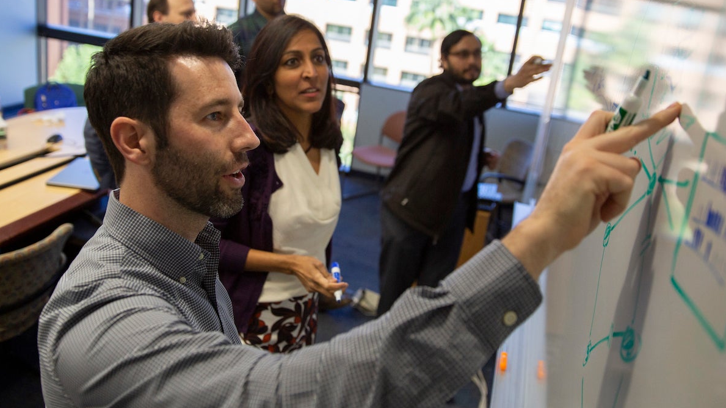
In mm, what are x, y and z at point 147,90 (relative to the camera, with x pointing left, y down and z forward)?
(334, -176, 915)

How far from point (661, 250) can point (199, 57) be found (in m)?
0.72

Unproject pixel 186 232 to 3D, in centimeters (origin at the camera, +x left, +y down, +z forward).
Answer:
(30, 5, 102)

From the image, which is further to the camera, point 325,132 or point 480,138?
point 480,138

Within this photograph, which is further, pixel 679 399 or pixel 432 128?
pixel 432 128

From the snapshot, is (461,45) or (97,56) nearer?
(97,56)

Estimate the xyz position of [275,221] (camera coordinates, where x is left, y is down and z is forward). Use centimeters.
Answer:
(25, 5, 172)

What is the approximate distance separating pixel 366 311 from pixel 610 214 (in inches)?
126

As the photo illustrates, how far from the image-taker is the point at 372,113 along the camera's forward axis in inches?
245

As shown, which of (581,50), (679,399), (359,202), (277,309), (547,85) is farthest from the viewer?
(359,202)

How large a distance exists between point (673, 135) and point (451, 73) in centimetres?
205

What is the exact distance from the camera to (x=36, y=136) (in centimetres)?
378

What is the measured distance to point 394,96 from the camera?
6.12 m

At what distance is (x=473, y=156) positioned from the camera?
292 cm

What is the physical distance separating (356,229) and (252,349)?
4438mm

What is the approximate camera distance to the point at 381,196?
292 cm

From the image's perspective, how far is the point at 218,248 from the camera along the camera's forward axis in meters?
1.15

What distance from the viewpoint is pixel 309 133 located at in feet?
6.38

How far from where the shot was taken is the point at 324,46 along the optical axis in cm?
193

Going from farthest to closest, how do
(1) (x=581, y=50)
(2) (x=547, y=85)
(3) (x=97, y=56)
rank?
(2) (x=547, y=85), (1) (x=581, y=50), (3) (x=97, y=56)

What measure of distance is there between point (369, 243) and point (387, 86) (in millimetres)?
2051

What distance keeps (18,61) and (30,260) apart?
5664 mm

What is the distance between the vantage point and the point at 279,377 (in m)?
0.65
